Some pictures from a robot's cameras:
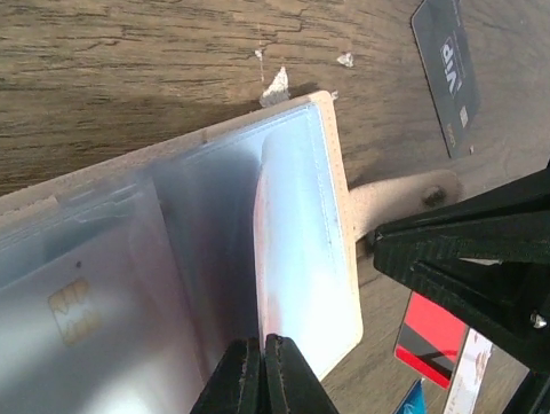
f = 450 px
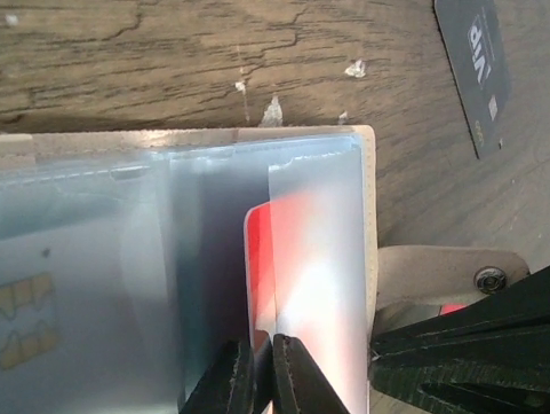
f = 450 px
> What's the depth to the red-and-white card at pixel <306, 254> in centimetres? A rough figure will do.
10 centimeters
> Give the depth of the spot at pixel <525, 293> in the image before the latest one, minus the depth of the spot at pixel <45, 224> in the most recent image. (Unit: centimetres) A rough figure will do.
11 centimeters
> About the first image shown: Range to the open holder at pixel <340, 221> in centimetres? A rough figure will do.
16 centimeters
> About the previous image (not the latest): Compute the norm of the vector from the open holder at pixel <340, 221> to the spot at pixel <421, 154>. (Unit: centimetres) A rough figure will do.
9 centimeters
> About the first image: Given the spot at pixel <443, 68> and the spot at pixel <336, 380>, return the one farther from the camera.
The spot at pixel <443, 68>
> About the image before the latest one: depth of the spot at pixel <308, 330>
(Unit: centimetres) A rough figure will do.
15 centimeters
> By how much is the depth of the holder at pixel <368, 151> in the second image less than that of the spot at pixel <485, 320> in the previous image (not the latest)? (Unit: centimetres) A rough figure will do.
4 centimeters
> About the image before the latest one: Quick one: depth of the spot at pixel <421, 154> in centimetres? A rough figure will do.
23 centimeters
